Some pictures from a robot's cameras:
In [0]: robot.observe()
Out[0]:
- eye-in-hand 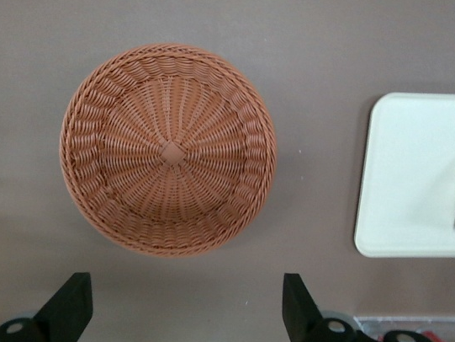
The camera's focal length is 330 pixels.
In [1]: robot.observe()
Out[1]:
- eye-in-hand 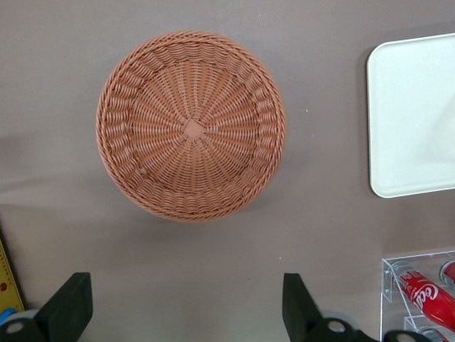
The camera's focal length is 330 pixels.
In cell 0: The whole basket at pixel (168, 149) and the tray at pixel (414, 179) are 16 inches apart.
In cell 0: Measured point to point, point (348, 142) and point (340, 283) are 10 inches apart.
